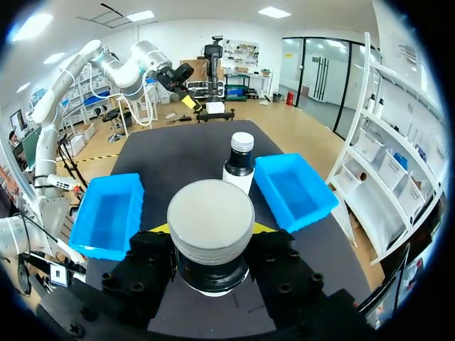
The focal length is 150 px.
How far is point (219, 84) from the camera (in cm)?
331.7
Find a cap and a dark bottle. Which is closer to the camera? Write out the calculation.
Cap: at (242, 142), depth ≈ 25.0 cm
Dark bottle: at (239, 168), depth ≈ 28.2 cm
Comparison: 25.0 < 28.2
Closer: cap
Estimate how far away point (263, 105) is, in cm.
360.3
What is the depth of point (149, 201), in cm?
37.9
